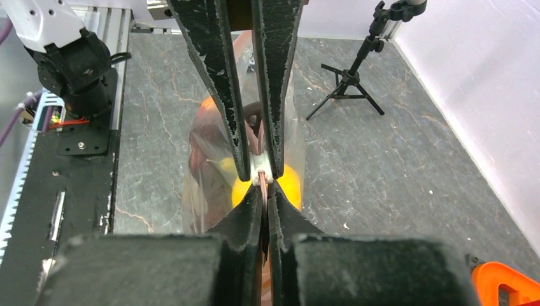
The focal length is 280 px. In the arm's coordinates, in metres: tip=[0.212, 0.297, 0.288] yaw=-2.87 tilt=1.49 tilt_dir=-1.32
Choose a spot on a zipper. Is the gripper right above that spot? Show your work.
Zipper: at (262, 180)
Going straight down, the gripper lands at: (265, 184)
Gap right in the picture ≈ -0.006 m
Gap up in the picture ≈ -0.010 m
Picture right, in the arm's axes = (cos(yaw), sin(yaw)) = (cos(-2.87), sin(-2.87)) = (-0.963, -0.268)
Picture up, in the arm's axes = (-sin(yaw), cos(yaw)) = (0.268, -0.963)
Move = gap right × picture right + gap up × picture up = -0.006 × (-0.963, -0.268) + (-0.010) × (0.268, -0.963) = (0.003, 0.011) m
Goal = tip + move = (0.212, 0.297) + (0.003, 0.011) = (0.215, 0.308) m
Distance to move = √(0.003² + 0.011²) = 0.011 m
Lined up (within 0.02 m)? 0.011 < 0.02, so yes
